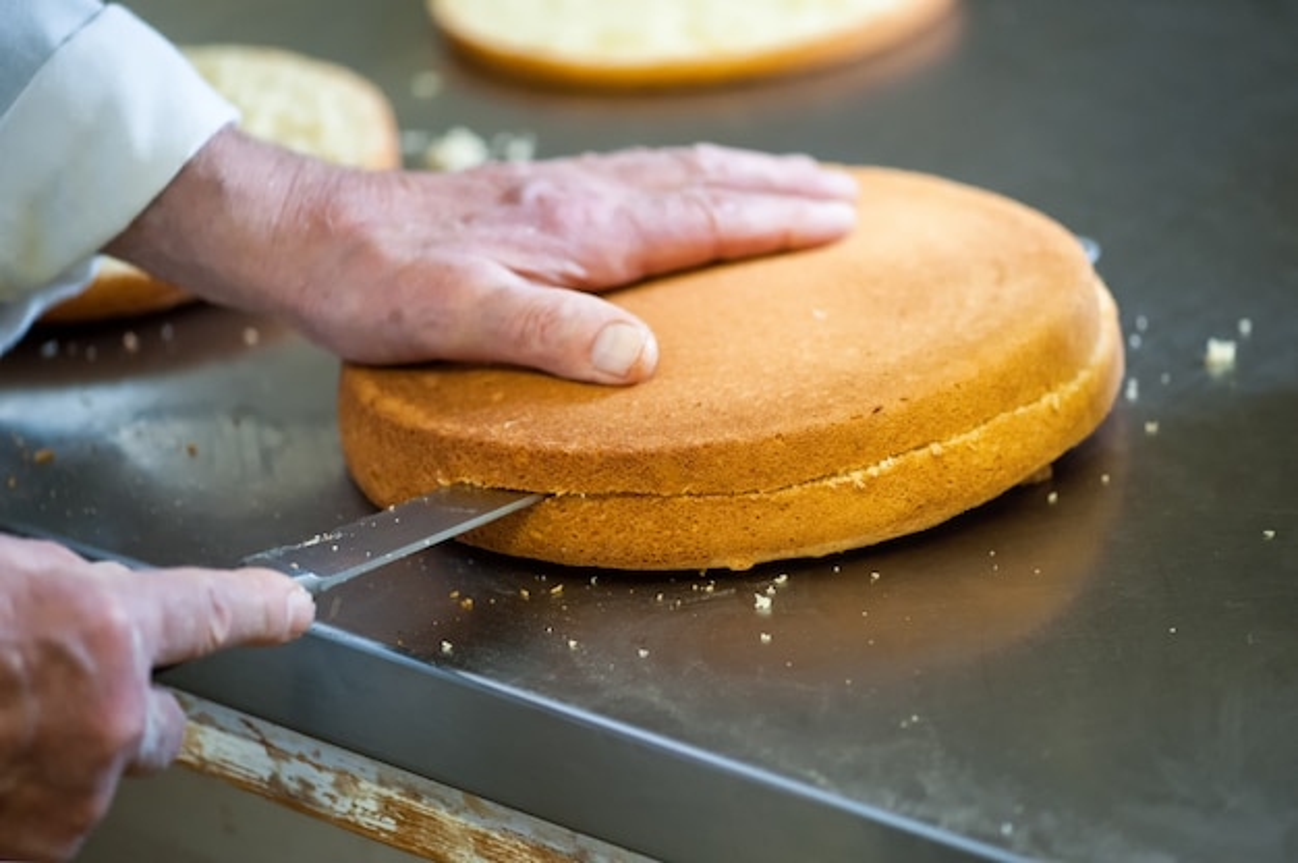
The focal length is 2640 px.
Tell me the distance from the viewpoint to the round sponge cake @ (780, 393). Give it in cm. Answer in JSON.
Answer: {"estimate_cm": 77.0}
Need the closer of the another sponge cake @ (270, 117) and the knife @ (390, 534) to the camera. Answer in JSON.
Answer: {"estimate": "knife"}
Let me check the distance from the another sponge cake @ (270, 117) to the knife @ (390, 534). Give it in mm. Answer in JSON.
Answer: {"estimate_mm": 373}
